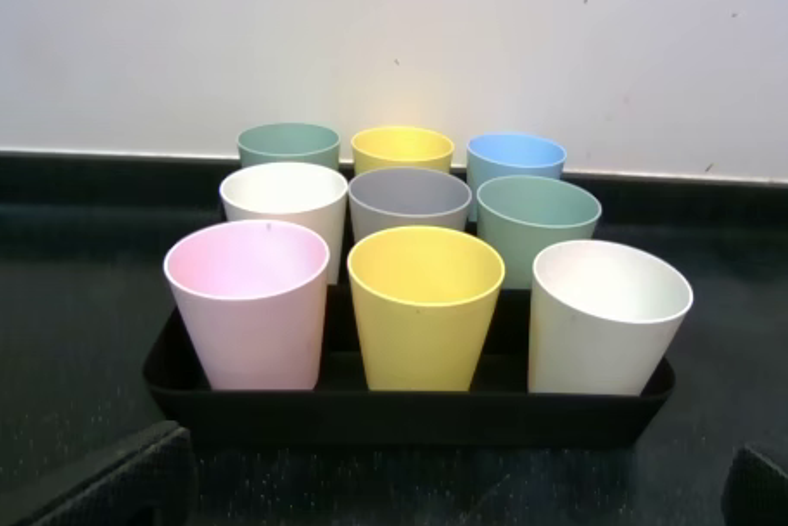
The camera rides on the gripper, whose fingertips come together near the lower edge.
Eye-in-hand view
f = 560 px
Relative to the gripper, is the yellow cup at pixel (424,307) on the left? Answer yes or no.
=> Yes
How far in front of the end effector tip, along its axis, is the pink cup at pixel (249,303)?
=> 134 millimeters
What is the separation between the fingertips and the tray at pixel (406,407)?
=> 172 millimeters
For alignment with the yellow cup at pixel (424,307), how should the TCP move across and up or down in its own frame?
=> Left by 12 millimeters, then down by 39 millimeters
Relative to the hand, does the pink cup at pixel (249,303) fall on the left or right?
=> Left
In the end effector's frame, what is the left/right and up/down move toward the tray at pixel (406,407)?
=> Left by 21 millimeters, then down by 92 millimeters
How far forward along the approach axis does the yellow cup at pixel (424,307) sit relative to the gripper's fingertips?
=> 144 millimeters
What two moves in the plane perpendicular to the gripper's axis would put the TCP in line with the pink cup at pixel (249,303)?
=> Left by 85 millimeters, then down by 34 millimeters
